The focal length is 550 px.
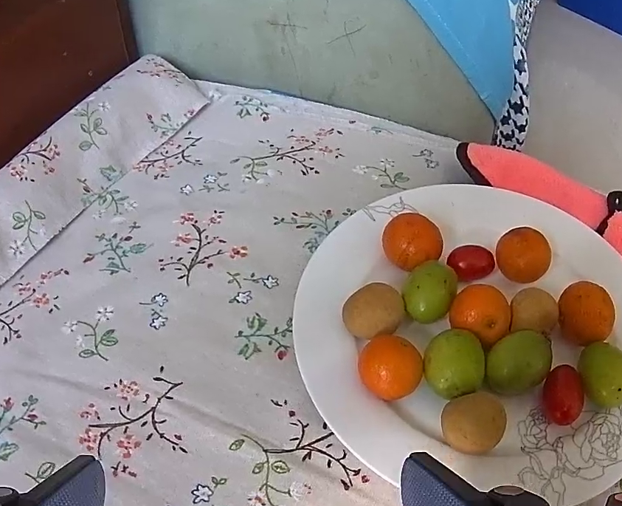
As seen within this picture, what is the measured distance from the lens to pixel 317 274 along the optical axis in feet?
0.979

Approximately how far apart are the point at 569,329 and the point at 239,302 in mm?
178

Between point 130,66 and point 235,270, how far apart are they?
8.98 inches

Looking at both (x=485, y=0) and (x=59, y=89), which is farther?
(x=59, y=89)

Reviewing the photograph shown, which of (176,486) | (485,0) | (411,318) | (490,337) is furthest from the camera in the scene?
(485,0)

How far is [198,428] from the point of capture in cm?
24.4

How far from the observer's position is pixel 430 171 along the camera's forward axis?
38.9cm

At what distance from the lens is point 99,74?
42.3cm

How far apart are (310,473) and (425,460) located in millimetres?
115

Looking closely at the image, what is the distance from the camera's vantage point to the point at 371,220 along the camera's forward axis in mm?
326

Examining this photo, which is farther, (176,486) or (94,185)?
(94,185)

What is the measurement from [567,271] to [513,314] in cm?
6.6

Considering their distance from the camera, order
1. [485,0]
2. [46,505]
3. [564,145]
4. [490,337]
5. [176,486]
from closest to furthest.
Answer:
[46,505] < [176,486] < [490,337] < [485,0] < [564,145]

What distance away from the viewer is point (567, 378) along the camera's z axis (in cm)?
23.8

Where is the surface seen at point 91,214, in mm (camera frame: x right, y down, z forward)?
(-149, -29, 357)

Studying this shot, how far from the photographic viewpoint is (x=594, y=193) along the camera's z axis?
13.41 inches

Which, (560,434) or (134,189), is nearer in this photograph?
(560,434)

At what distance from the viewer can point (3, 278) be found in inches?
12.26

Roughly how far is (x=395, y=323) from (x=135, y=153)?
0.244m

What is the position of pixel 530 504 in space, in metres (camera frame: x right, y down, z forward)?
(0.043, 0.046, 0.091)

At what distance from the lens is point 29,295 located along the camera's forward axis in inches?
11.94

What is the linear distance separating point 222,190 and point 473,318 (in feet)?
0.627

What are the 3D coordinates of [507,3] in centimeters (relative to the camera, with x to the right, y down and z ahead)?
(13.9, -17.7, 34.2)
